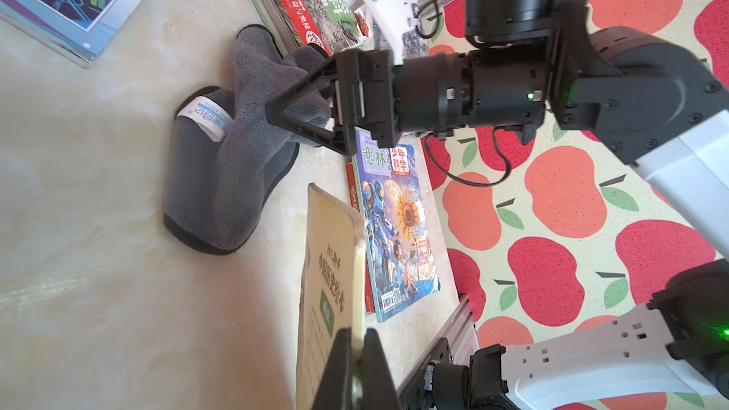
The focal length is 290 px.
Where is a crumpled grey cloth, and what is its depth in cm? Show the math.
Position in the image: (226, 175)
Opposite edges: (186, 104), (290, 169)
Apparent span = sqrt((290 - 186)**2 + (169 - 104)**2) = 123 px
Physical span ~ 11.8 cm
Distance = focal length * physical span / apparent span = 290 * 11.8 / 123 = 27.8 cm
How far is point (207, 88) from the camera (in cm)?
28.3
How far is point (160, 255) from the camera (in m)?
0.22
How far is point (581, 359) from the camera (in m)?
0.32
